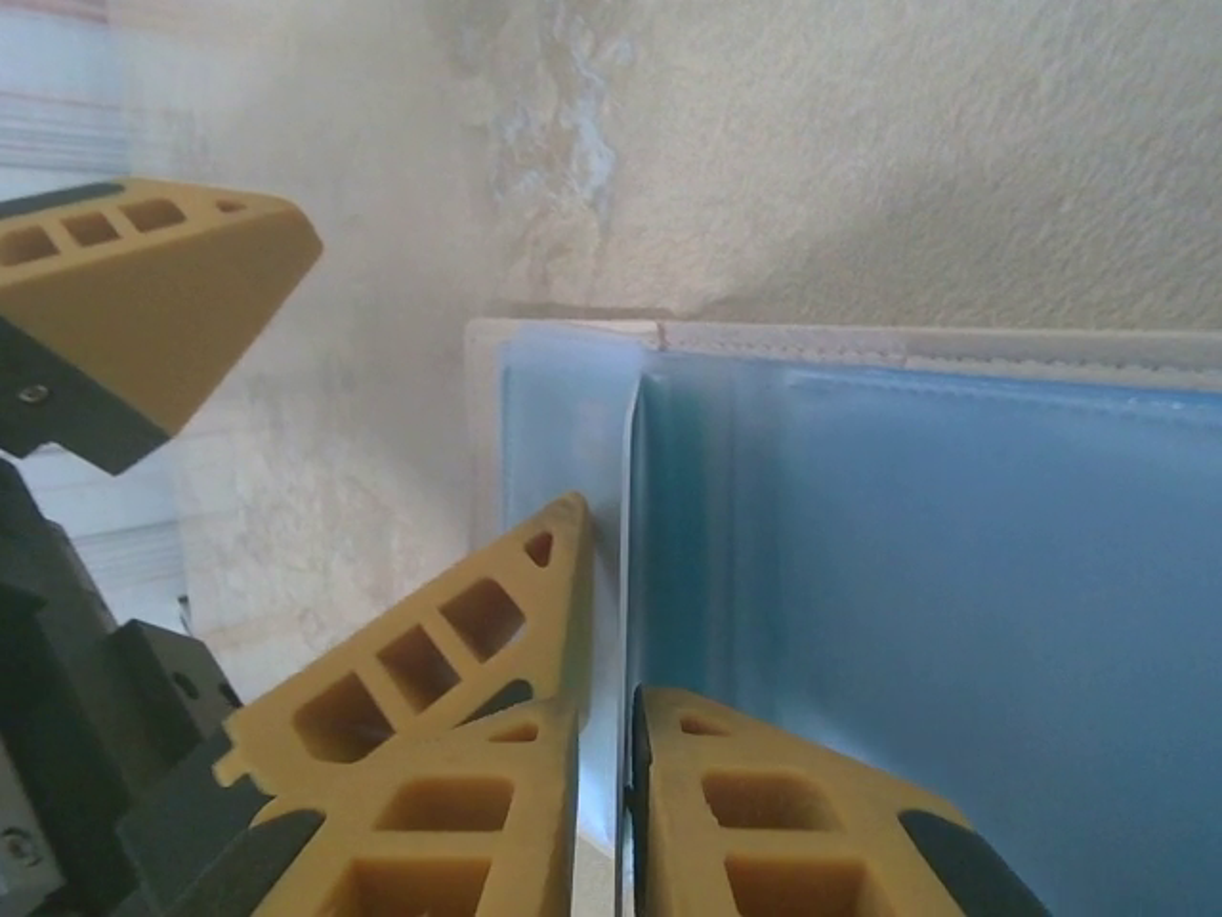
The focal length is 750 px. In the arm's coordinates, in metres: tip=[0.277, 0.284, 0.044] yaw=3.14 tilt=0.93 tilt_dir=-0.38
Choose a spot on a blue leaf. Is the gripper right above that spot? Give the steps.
Blue leaf: at (917, 612)
Where the gripper would land: (762, 663)
Offset right in the image ≈ 0.024 m
Offset up in the image ≈ 0.015 m
Image right, in the arm's axes = (cos(yaw), sin(yaw)) = (cos(3.14), sin(3.14)) = (-1.000, 0.002)
Image up, in the arm's axes = (-sin(yaw), cos(yaw)) = (-0.002, -1.000)
Move = offset right × image right + offset up × image up = 0.024 × (-1.000, 0.002) + 0.015 × (-0.002, -1.000) = (-0.024, -0.015) m
New position = tip + move = (0.277, 0.284) + (-0.024, -0.015) = (0.253, 0.269) m
Distance to move = √((-0.024)² + (-0.015)²) = 0.028 m
Lined up (within 0.02 m)? 0.028 ≥ 0.02, so no
